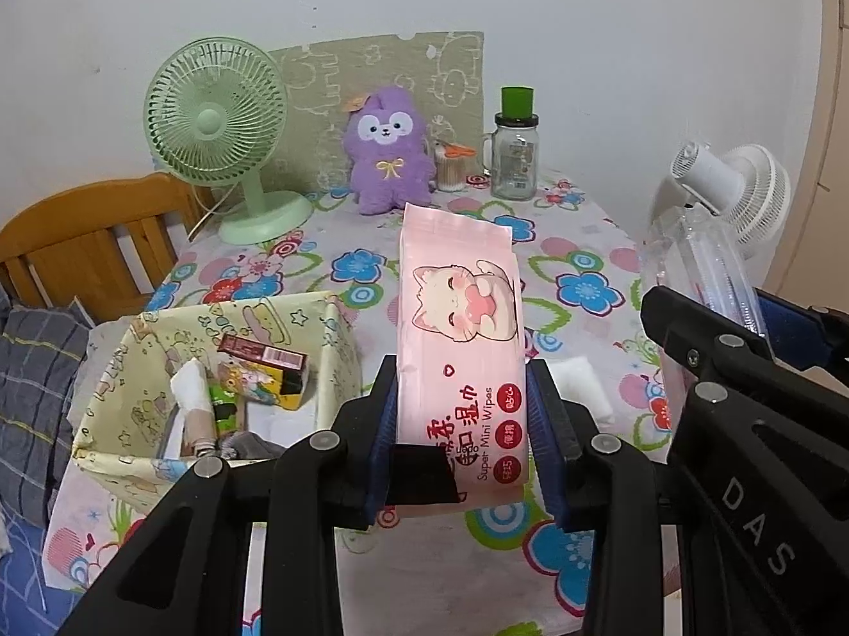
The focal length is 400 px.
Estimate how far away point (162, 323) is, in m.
0.269
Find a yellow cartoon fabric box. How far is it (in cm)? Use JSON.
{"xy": [131, 389], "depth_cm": 22.4}
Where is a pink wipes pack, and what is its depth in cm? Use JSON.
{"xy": [458, 325], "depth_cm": 11.4}
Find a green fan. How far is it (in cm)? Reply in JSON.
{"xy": [216, 100], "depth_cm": 40.6}
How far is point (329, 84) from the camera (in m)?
0.629
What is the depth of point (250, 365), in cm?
26.6
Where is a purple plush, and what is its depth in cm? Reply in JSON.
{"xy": [384, 140], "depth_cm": 60.3}
